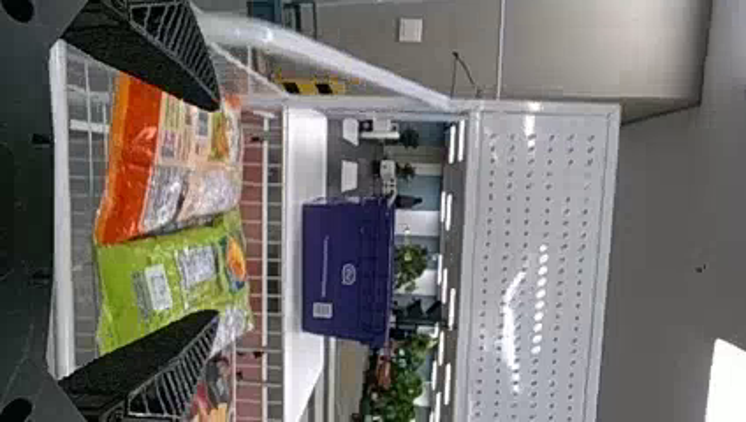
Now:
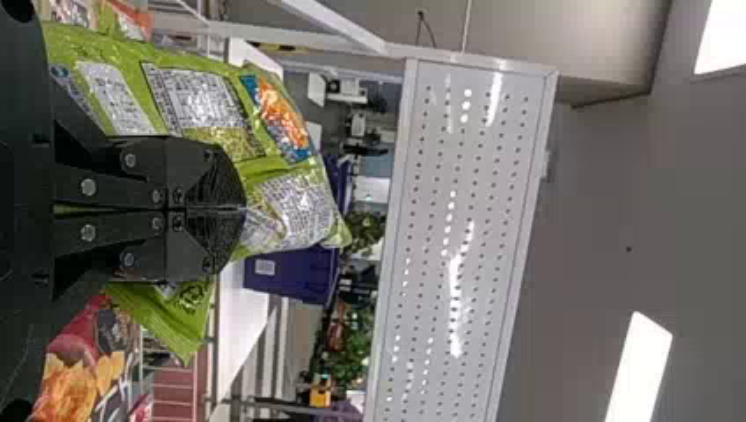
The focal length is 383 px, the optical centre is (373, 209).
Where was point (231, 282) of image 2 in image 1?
[292, 326]
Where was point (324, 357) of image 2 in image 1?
[374, 398]
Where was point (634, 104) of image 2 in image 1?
[684, 118]
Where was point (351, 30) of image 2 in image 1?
[418, 93]
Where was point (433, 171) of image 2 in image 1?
[504, 216]
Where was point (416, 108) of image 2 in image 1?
[482, 158]
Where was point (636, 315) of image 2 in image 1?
[718, 342]
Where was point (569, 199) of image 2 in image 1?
[623, 221]
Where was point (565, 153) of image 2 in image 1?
hidden
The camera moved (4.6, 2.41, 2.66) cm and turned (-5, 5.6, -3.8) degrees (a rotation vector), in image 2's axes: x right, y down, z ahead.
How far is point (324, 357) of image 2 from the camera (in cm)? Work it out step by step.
In image 1: (374, 398)
Lens distortion: small
Corrected for the turn = (374, 398) rotated by (5, -5.6, 3.8) degrees = (326, 357)
Shift in x = 326 - 324 = 2 px, too small to triangulate
Depth ≈ 828.0 cm
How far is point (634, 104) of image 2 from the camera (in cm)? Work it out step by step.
In image 1: (684, 118)
Lens distortion: small
Corrected for the turn = (684, 118) rotated by (5, -5.6, 3.8) degrees = (638, 109)
Shift in y = 109 - 104 = 5 px, too small to triangulate
Depth ≈ 215.3 cm
